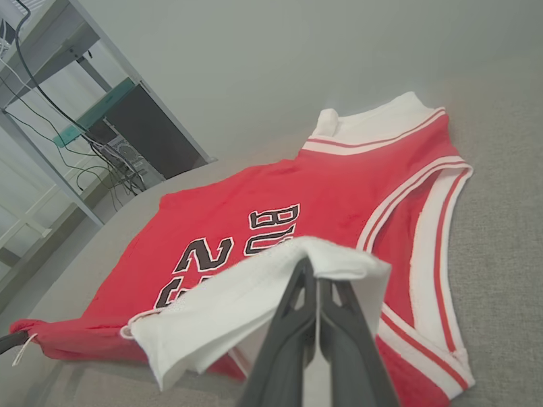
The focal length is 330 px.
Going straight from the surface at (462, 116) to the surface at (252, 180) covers ten inches.
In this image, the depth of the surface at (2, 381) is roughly nineteen inches.
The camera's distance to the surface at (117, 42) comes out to thirty inches.
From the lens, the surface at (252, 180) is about sixteen inches away.
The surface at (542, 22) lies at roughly eighteen inches from the camera.
